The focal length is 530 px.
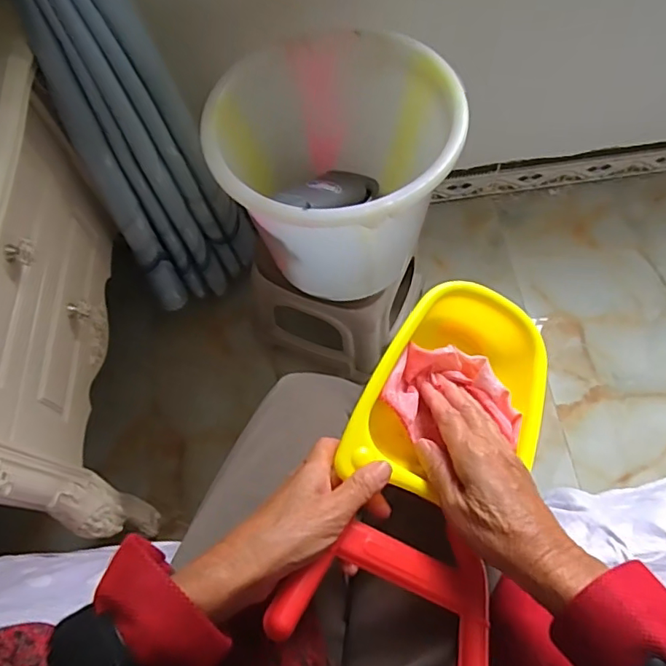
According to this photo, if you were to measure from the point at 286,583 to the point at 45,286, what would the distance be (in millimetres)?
571

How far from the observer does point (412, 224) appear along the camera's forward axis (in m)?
0.78

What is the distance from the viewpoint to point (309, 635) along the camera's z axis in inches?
14.12

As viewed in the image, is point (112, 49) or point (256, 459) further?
point (112, 49)

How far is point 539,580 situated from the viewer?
290mm

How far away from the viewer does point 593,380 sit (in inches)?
40.06

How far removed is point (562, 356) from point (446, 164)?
590 mm

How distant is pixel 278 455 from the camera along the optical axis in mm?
444

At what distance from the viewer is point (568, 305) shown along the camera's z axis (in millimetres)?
1079

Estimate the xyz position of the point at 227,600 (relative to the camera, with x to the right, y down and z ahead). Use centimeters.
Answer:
(-5.5, 14.0, 28.0)

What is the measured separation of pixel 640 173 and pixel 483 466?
112.0 centimetres

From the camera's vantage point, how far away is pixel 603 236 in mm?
1144

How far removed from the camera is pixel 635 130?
1.11 metres

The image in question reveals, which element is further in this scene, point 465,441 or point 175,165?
point 175,165

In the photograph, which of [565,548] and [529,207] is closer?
[565,548]

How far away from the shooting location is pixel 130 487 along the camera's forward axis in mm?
993

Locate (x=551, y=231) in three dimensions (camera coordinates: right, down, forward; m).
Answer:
(0.475, -0.221, 1.159)

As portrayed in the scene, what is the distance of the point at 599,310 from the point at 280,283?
649 millimetres

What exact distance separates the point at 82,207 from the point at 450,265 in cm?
70.0

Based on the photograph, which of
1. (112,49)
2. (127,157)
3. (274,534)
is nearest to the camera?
(274,534)

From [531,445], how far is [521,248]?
84.2 centimetres

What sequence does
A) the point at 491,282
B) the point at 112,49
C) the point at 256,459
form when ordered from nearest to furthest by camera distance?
the point at 256,459, the point at 112,49, the point at 491,282

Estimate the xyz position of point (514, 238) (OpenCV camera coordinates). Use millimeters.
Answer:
(395, -205, 1155)
